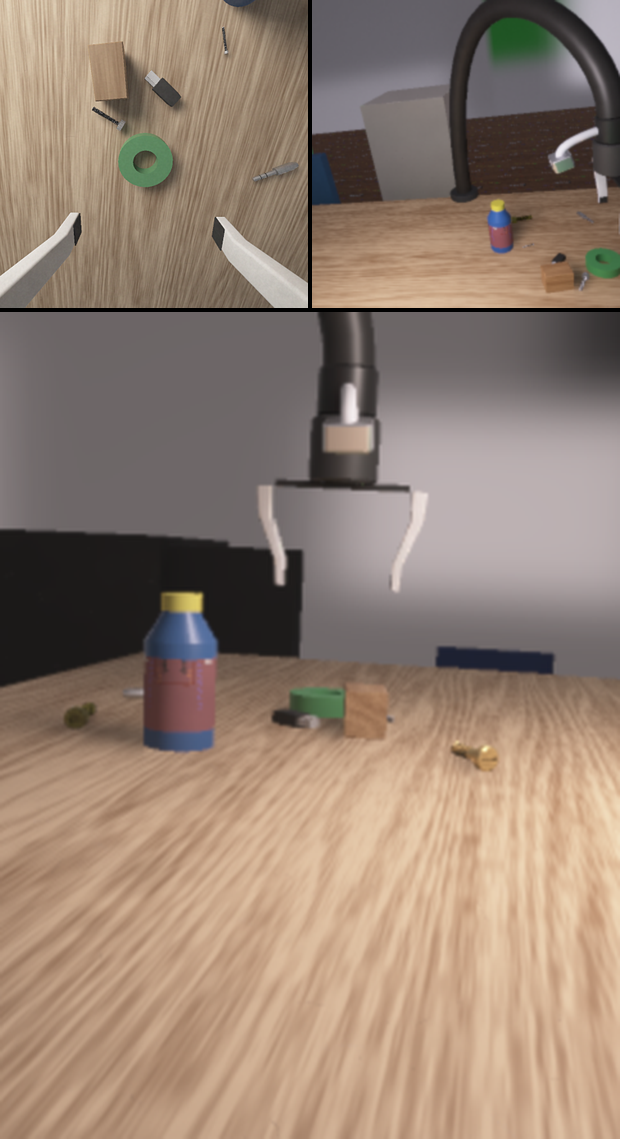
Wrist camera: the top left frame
**Which one is less far from the gripper tips: the block or the roll of tape?
1. the roll of tape 2. the block**
1. the roll of tape

**How much further along its pointing direction must the tool tip go to reach the level of the plug at pixel column 163, row 89?
1. 6.3 in 2. 4.1 in**
2. 4.1 in

**Looking at the gripper, is the bolt at pixel column 110, row 118 off to its left or its right?
1. left 2. right**
1. left

**If the end effector should aim straight at the plug at pixel column 163, row 89, what in-plane move is needed?
1. right: 0.9 in, up: 4.2 in 2. left: 0.9 in, down: 4.2 in 3. right: 0.9 in, down: 4.2 in 4. left: 0.9 in, up: 4.2 in**
1. right: 0.9 in, up: 4.2 in

**Suppose you drive the end effector forward by 8 in. Would you still come up short of the bolt at pixel column 110, row 118?
1. Yes 2. No**
2. No

**In camera terms, does the TCP go up or down to point at the bolt at pixel column 110, row 118?
1. up 2. down**
1. up

